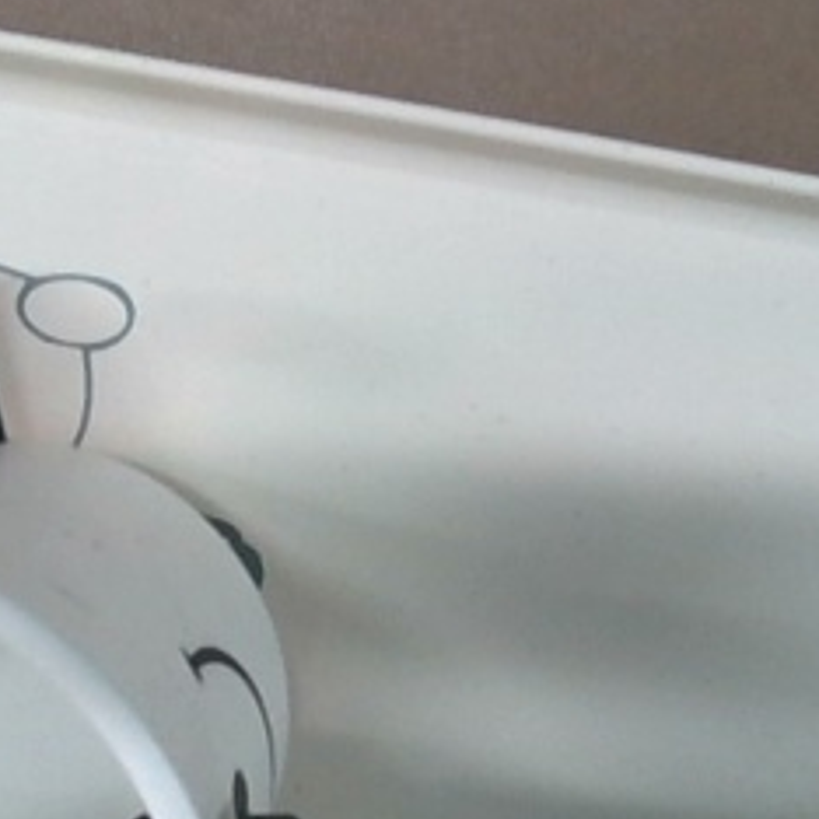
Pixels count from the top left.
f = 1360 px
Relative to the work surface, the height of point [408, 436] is 0 centimetres.
